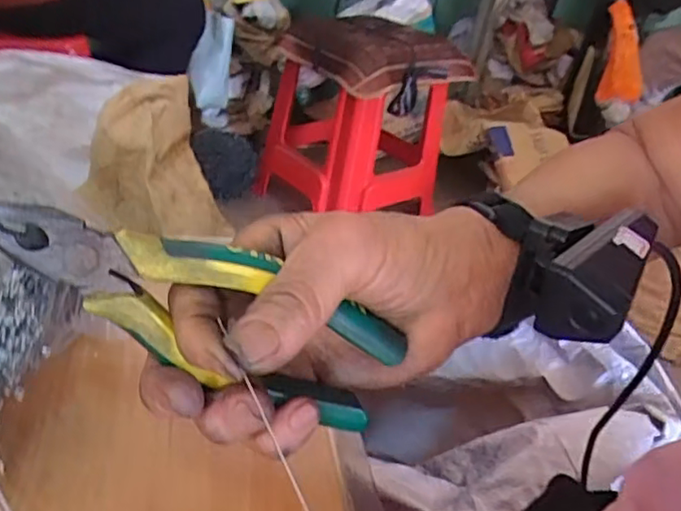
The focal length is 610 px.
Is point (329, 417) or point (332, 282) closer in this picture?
point (332, 282)

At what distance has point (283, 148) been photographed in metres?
1.776

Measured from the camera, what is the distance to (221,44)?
189.7 cm

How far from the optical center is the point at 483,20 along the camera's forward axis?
2485 mm

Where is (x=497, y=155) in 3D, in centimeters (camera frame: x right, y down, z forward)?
(47.3, -30.5, 193.5)

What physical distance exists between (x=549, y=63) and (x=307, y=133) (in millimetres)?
1065

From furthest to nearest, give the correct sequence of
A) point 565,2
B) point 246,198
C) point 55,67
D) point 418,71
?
point 565,2
point 246,198
point 418,71
point 55,67

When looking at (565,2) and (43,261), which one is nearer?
(43,261)

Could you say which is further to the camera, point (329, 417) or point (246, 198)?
point (246, 198)

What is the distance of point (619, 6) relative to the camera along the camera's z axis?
209.2 centimetres

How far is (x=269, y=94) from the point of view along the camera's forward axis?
2.153 meters

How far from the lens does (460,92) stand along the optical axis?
237.9 centimetres

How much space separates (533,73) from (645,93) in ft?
1.210

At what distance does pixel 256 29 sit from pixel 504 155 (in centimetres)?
91.0

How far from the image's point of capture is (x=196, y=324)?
0.196m

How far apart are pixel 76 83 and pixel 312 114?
1.738 m

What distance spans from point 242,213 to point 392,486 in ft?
4.347

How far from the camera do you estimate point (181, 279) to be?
20.3 centimetres

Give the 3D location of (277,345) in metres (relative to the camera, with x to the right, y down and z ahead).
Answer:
(-0.020, 0.029, 0.193)

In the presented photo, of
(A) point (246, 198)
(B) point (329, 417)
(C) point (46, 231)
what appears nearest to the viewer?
(C) point (46, 231)

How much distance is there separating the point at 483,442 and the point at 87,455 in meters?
0.391

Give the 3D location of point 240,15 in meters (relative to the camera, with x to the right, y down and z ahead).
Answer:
(-0.336, -0.803, 2.008)

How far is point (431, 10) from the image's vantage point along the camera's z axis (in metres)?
2.138
